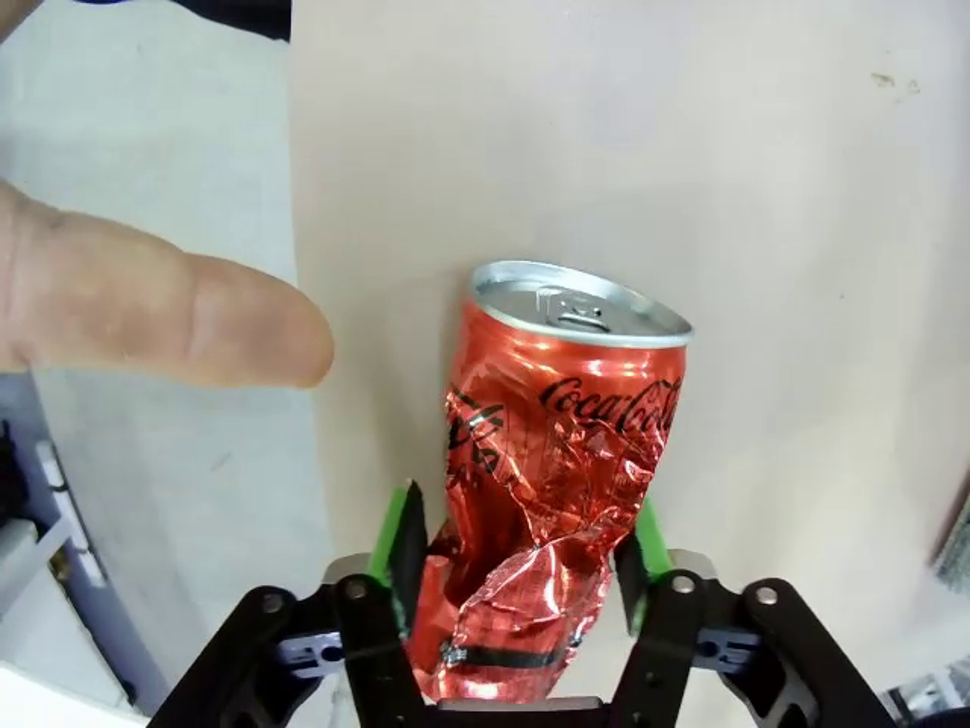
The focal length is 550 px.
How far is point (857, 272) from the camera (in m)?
0.141
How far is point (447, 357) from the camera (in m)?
0.148
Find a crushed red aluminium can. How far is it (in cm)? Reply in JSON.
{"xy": [561, 401], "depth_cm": 10.4}
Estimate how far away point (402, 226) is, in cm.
13.5
